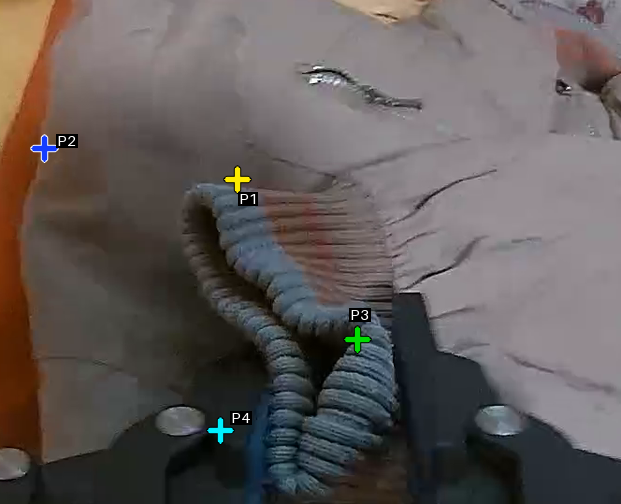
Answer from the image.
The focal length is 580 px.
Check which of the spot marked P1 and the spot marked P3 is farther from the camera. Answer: the spot marked P1
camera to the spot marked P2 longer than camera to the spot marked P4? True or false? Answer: true
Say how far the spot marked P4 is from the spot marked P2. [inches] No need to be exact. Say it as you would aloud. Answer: four inches
